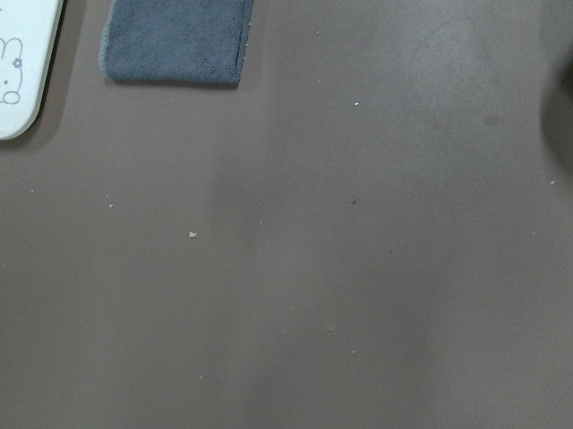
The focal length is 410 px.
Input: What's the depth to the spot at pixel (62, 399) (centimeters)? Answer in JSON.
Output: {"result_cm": 33}
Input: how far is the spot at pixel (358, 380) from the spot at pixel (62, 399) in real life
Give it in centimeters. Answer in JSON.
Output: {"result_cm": 24}
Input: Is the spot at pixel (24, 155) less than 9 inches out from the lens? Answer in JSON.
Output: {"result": false}
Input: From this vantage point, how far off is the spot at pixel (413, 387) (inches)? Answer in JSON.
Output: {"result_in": 11}
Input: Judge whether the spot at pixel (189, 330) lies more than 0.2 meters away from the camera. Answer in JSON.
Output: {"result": true}
